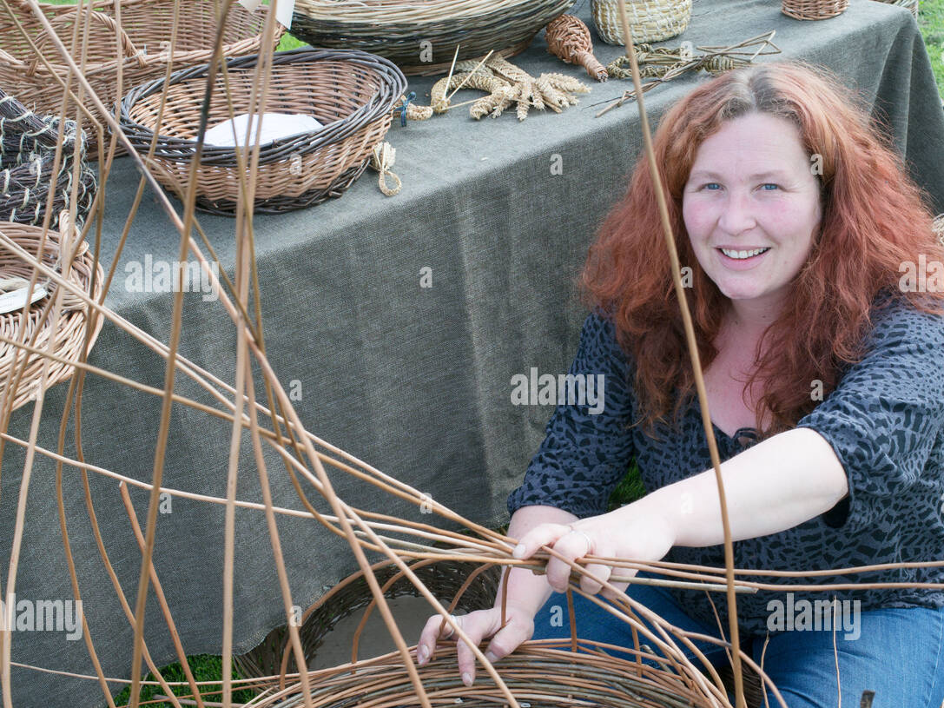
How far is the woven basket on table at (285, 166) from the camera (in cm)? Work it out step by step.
Opposite edges: (119, 121), (406, 85)
True size ≈ 39.7 cm
Size in pixels = √((406 − 119)² + (121 − 85)²) = 289 px
Focal length ≈ 990 px
Distance from the camera = focal length × true size / size in pixels = 990 × 39.7 / 289 = 136.0 cm
